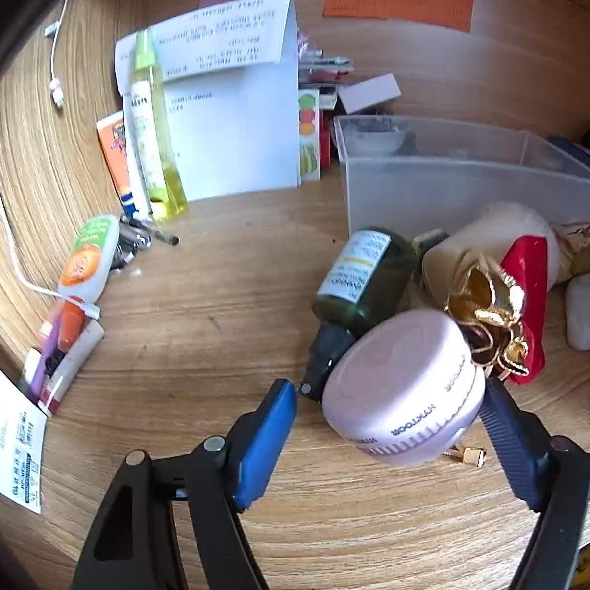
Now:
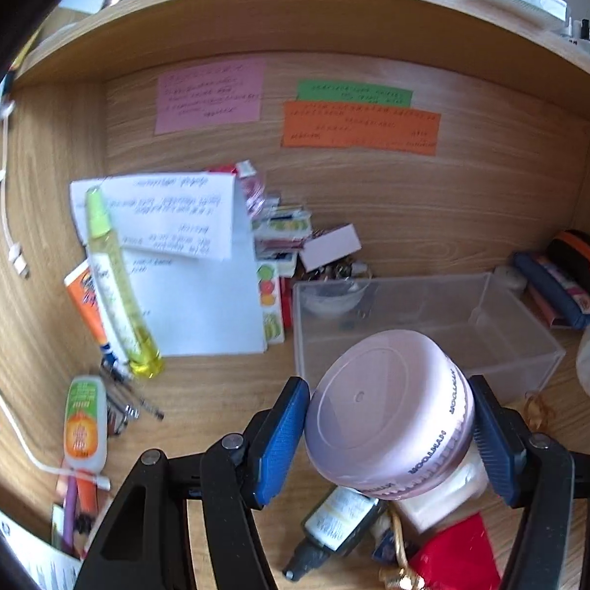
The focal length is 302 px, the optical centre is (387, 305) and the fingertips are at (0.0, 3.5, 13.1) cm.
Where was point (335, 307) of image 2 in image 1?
[376, 146]
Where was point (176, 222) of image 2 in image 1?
[226, 39]
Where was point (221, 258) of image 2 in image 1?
[268, 70]
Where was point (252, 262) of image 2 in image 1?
[295, 90]
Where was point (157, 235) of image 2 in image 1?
[204, 56]
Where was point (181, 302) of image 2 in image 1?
[216, 136]
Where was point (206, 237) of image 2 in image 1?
[256, 46]
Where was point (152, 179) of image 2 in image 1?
[206, 10]
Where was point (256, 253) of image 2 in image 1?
[299, 81]
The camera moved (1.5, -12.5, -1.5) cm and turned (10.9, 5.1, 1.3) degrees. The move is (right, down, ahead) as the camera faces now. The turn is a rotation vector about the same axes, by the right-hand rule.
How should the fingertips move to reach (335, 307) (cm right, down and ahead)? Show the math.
In image 1: (376, 146)
Lens distortion: too large to triangulate
Estimated depth ≈ 36.1 cm
Right of the camera = (x - centre x) × depth / focal length = (335 - 387) × 36.1 / 302 = -6.2 cm
Down from the camera = (y - centre y) × depth / focal length = (307 - 305) × 36.1 / 302 = 0.2 cm
From the fingertips = (right, down, depth) - fingertips = (-6.2, 0.2, 36.1) - (0.0, 3.5, 13.1) = (-6.2, -3.3, 23.0) cm
Between the fingers? no
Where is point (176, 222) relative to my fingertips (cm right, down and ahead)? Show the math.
In image 1: (226, 39)
Lens distortion: too large to triangulate
Estimated depth ≈ 19.3 cm
Right of the camera ≈ -17.1 cm
Down from the camera ≈ -6.7 cm
From the fingertips = (right, down, depth) - fingertips = (-17.1, -6.7, 19.3) - (0.0, 3.5, 13.1) = (-17.1, -10.2, 6.2) cm
Between the fingers? no
